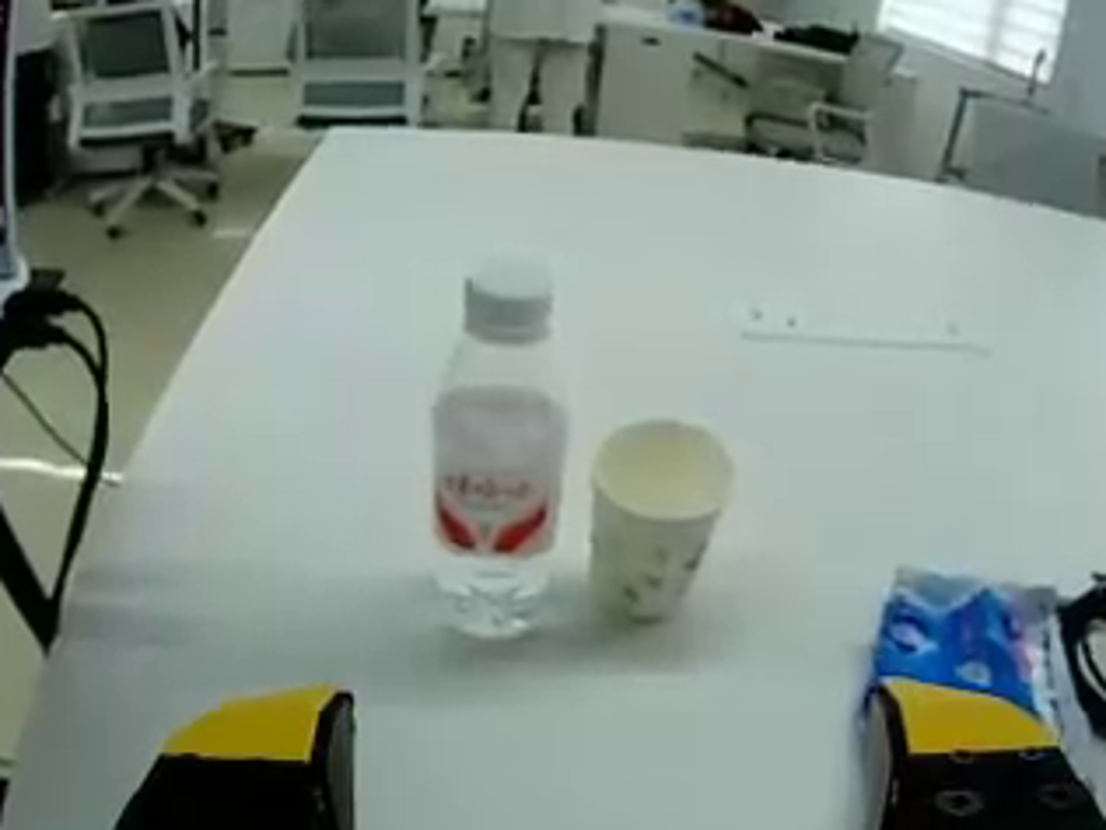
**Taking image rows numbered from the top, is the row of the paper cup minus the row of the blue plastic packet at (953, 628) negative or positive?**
Negative.

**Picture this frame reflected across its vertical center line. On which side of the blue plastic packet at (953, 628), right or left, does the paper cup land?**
Right.

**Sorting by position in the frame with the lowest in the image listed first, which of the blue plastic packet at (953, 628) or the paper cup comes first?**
The blue plastic packet.

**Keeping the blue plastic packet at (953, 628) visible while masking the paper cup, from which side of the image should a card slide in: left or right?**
Left.

